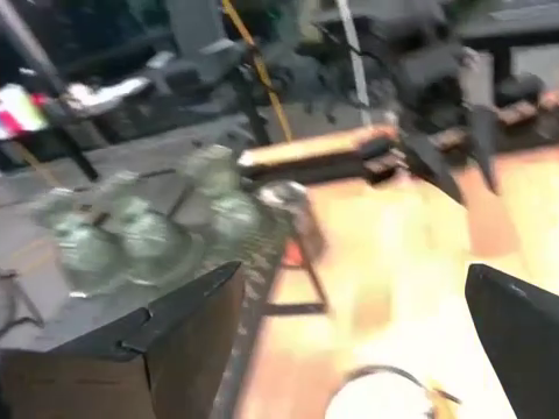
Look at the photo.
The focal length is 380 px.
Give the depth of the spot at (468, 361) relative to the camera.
About 32.3 centimeters.
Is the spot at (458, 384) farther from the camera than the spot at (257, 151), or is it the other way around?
The spot at (257, 151).
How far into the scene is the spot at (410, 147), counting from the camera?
About 35.8 centimeters.
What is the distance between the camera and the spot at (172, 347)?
About 6.9 centimeters.
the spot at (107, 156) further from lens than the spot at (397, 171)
Yes.
